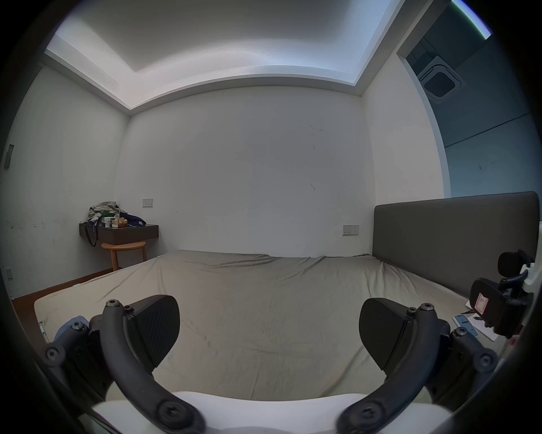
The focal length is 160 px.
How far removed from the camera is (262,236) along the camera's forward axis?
57.61 inches

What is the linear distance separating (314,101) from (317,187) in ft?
3.298

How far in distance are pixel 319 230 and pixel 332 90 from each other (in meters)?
1.634

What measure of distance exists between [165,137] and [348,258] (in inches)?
93.73

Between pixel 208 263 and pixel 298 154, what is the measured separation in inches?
48.93

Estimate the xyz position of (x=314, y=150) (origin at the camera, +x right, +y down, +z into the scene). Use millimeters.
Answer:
(423, -654, 1437)

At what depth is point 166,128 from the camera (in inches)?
58.46

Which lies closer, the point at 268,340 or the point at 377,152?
the point at 268,340

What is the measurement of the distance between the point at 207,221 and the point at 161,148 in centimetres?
108.2

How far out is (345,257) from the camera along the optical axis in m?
1.370

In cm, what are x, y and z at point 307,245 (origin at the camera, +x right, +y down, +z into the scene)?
(33.8, 25.1, 144.9)

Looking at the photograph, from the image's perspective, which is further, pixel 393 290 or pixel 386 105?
pixel 386 105

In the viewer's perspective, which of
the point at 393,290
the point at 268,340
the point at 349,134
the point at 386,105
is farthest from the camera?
the point at 349,134

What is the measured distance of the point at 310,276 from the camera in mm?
964

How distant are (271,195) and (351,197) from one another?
2.517 feet

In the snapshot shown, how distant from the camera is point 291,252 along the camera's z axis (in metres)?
1.456

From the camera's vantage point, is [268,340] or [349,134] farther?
[349,134]

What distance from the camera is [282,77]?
1.302 meters

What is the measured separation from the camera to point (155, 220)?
150.1 cm

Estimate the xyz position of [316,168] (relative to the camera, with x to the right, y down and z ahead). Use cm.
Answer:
(42.3, -46.7, 143.9)

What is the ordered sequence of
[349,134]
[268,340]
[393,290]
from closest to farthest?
[268,340], [393,290], [349,134]

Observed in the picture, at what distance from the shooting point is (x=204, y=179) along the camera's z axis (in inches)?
58.07

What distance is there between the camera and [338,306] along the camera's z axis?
58.2 centimetres
